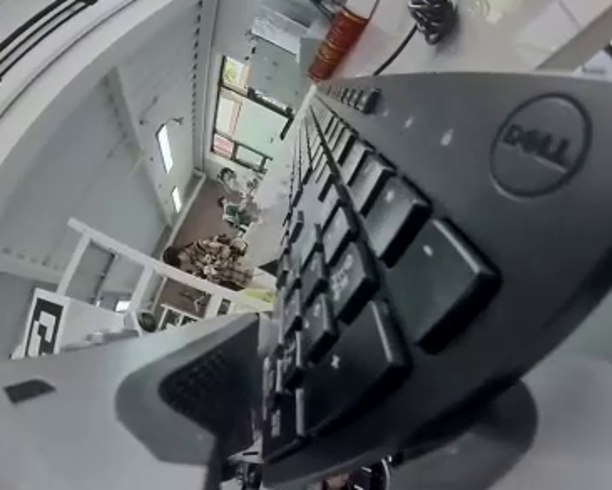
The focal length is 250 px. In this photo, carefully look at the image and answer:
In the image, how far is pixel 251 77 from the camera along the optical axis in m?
3.00

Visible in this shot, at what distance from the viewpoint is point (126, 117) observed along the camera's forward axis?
2352mm

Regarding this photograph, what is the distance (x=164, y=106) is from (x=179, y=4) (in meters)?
1.64

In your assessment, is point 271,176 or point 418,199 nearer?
point 418,199

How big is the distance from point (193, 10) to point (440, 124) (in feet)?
13.12

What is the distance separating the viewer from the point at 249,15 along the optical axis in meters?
2.41

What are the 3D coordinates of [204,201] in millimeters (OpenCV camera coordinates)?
(-1609, -650, 3830)

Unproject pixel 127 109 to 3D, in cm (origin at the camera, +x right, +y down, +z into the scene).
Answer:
(-200.5, -139.7, 221.4)

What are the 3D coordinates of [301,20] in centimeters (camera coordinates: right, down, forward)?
(-7.9, -251.7, 217.5)

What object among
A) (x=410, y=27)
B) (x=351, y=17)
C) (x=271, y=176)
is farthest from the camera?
(x=271, y=176)

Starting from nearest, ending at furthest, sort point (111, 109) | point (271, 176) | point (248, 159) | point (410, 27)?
point (410, 27) → point (271, 176) → point (111, 109) → point (248, 159)

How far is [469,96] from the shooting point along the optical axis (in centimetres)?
5.5

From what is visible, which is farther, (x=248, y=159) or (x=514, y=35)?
(x=248, y=159)

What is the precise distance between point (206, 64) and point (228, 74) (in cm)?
48.1

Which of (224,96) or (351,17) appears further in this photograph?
(224,96)

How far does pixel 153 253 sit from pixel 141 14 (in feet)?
11.61

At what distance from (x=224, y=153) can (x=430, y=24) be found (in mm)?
4167

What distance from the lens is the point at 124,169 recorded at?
10.073ft

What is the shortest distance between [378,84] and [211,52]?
4.36 m

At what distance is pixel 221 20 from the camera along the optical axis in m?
2.55

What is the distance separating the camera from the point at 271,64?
272.2 cm

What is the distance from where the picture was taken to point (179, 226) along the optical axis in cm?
386.6

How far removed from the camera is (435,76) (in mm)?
73
